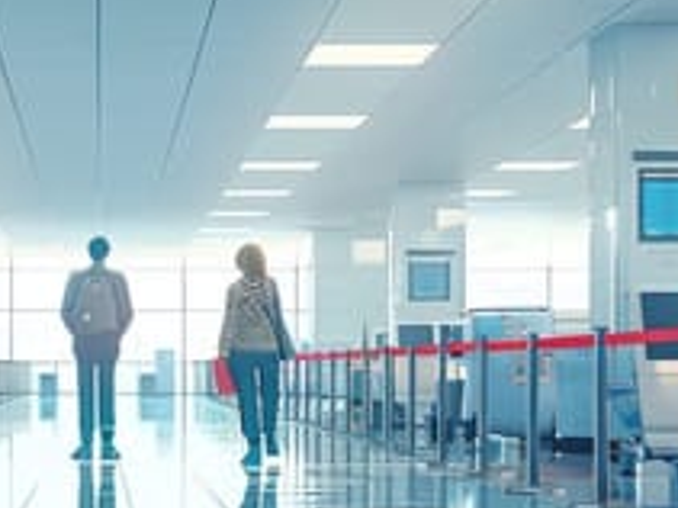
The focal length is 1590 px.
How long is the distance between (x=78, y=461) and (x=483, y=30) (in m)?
5.02

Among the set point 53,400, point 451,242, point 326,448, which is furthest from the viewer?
point 53,400

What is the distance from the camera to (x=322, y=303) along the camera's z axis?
35239 mm

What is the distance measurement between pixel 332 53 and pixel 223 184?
10541 millimetres

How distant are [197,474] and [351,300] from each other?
73.3ft

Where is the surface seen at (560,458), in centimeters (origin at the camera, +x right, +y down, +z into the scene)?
(192, 180, 1442)

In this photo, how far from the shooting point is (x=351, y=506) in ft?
30.1

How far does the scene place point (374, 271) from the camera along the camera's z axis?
32.5 m

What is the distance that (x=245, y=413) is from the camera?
39.4 feet

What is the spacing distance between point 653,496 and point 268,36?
17.3ft

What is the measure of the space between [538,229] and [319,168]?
12.7m

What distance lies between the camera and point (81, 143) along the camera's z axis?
20.1m

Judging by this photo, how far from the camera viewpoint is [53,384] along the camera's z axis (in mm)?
46732

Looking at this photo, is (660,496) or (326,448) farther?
(326,448)

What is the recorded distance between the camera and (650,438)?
9.64 m

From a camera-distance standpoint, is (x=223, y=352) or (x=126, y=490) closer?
(x=126, y=490)

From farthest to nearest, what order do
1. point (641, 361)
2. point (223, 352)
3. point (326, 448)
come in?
point (326, 448) → point (223, 352) → point (641, 361)

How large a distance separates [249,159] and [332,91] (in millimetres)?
5503

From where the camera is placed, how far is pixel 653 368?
31.9 feet

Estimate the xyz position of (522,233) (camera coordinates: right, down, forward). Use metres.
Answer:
(3.97, -0.45, 36.05)

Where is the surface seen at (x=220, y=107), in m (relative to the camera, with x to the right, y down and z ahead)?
(-1.30, -1.60, 17.47)

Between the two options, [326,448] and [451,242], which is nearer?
[326,448]

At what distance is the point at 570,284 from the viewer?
49.7m
